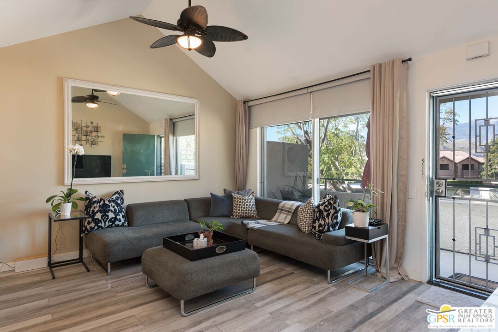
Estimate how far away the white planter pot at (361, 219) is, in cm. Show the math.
Opposite edges: (352, 219), (369, 219)
True size ≈ 17.1 cm
Apparent size = 369 - 352 = 17 px
Focal length ≈ 300 px
Depth = focal length · true size / apparent size = 300 · 17.1 / 17 = 301.8 cm
